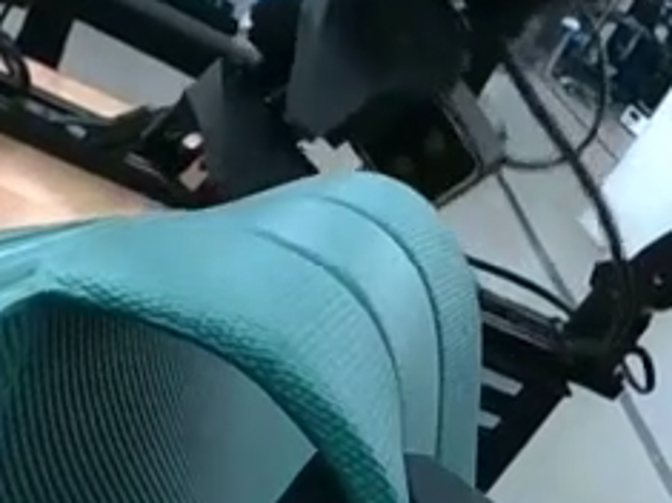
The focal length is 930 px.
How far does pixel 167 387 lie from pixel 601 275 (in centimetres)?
76.1

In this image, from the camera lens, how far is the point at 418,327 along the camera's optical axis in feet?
0.398

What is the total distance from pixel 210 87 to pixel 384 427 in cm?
28.6

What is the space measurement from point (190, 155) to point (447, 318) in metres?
0.648

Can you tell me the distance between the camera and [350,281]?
0.360 ft

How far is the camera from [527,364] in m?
0.823

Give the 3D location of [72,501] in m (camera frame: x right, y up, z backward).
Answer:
(-0.037, -0.035, -0.125)

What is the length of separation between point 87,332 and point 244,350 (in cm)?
4.7

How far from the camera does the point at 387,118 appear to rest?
0.390m

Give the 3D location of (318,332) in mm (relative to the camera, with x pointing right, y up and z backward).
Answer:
(-2, -8, -92)

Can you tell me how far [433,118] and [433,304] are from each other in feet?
0.870

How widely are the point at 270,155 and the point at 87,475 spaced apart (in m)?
0.239

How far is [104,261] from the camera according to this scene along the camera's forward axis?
9.5 cm

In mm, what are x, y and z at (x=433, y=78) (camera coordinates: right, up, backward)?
(33, 60, -333)

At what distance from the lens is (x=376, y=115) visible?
39.0cm

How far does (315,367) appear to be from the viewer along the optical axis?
8.7cm

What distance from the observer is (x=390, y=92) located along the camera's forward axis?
32.5 cm

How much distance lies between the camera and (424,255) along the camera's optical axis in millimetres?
137
